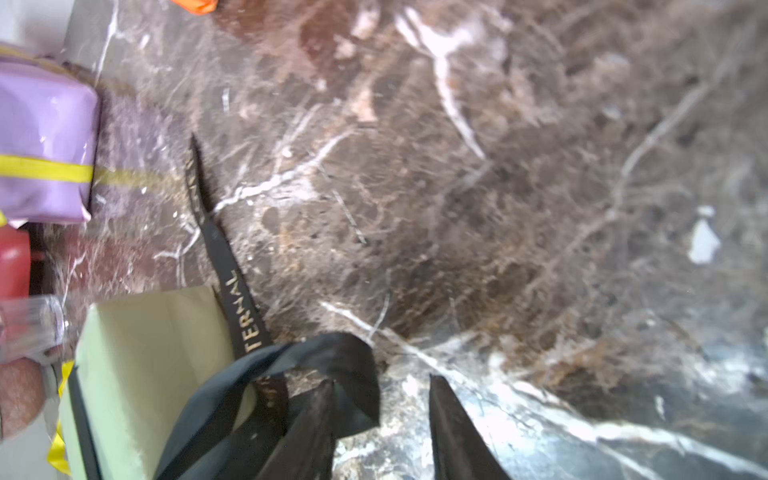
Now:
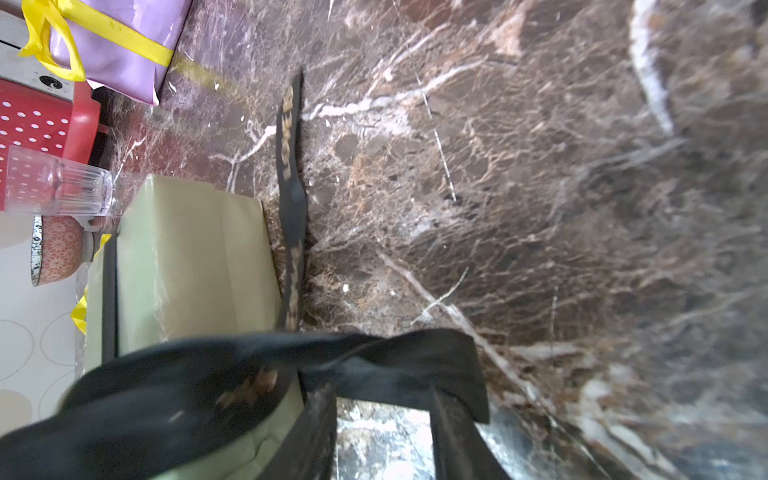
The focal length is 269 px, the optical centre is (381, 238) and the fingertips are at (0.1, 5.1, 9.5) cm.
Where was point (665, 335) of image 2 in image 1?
[524, 304]
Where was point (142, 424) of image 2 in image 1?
out of view
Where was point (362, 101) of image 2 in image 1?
[272, 178]
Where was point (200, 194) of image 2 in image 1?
[146, 303]
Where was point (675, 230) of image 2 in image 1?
[506, 226]
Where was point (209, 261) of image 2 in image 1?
[174, 362]
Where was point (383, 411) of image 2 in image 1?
[361, 437]
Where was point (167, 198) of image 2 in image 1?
[114, 322]
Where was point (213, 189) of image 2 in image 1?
[160, 291]
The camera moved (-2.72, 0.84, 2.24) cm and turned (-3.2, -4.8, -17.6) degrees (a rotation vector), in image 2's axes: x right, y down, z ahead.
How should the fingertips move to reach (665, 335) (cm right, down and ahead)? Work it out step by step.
In image 1: (524, 304)
Lens distortion: small
With the camera's turn undone = (524, 304) rotated by (3.2, 4.8, 17.6) degrees = (525, 336)
Disparity in x = 525 - 665 = -140 px
Pixels from centre = 525 - 381 = 144 px
Depth = (focal length * move right - pixels from centre * move ahead) / disparity = (269 * (-2.72) - 144 * 2.24) / (-140) = (-731.68 - 322.56) / (-140) = -1054.24 / (-140) = 7.5 cm
Right of the camera = (x - centre x) * depth / focal length = (665 - 381) * 7.5 / 269 = 7.9 cm
Down from the camera = (y - centre y) * depth / focal length = (335 - 238) * 7.5 / 269 = 2.7 cm
From the fingertips = (right, down, depth) - fingertips = (7.9, 2.7, 7.5) - (0.1, 5.1, 9.5) = (7.8, -2.4, -2.0) cm
Would the fingertips close on that exact spot? no
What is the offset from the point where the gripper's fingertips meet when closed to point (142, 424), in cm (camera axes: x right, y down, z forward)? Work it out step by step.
In image 1: out of view, so can't triangulate
Estimated depth: about 9.3 cm
Right of the camera: about -8.3 cm
Down from the camera: about 6.0 cm
From the fingertips = (right, down, depth) - fingertips = (-8.3, 6.0, 9.3) - (0.1, 5.1, 9.5) = (-8.4, 0.9, -0.2) cm
Would the fingertips close on that exact spot? no
